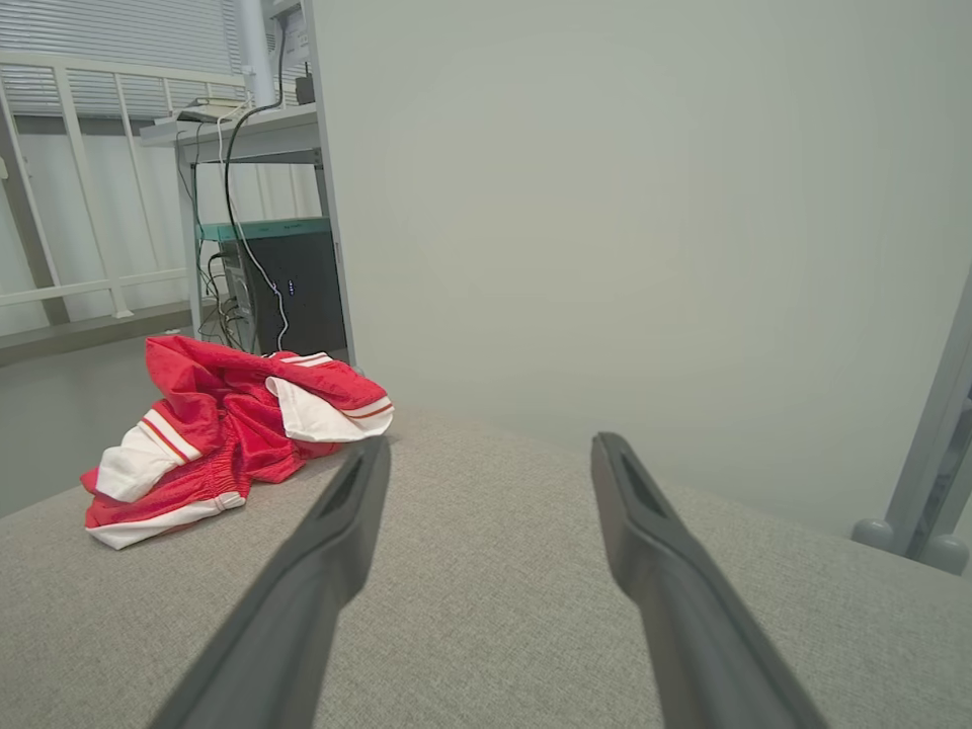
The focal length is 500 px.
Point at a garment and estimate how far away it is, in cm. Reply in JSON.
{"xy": [256, 413], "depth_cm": 43.9}
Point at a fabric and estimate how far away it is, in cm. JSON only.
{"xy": [41, 631], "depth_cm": 28.7}
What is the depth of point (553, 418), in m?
0.832
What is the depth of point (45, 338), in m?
2.323
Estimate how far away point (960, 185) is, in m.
0.443
